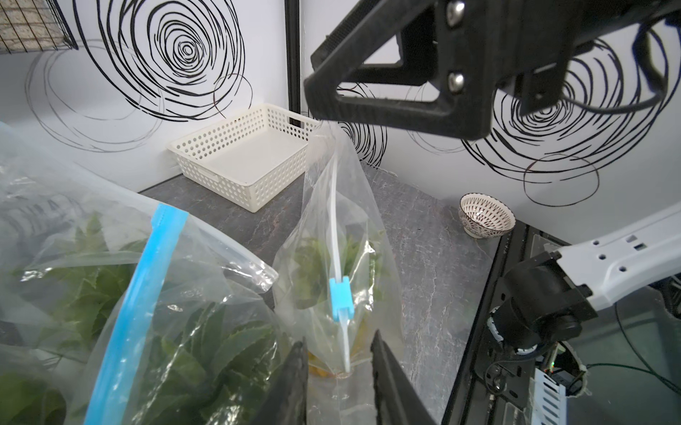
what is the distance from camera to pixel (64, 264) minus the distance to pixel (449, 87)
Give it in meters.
approx. 0.041 m
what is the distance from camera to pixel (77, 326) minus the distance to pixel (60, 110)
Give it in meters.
approx. -0.258 m
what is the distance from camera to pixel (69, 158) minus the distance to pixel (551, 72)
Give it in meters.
approx. 0.368 m
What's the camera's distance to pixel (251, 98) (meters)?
approx. 0.726 m
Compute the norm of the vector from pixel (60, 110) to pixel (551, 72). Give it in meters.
approx. 0.683 m
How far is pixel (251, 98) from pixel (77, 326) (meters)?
approx. 0.689 m
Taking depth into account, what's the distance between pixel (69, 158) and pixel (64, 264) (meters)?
approx. 0.502 m
